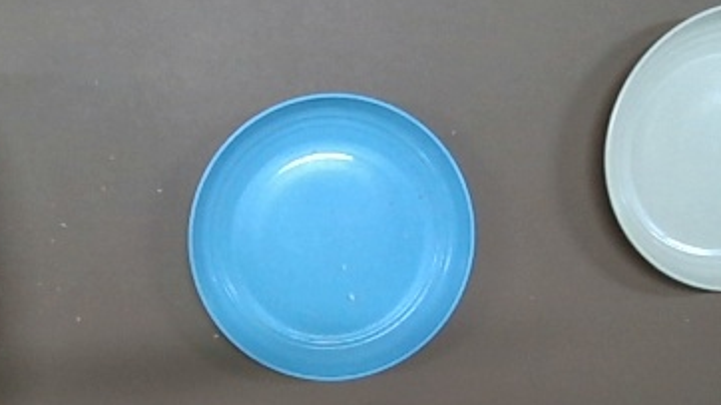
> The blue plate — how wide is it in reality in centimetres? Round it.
20
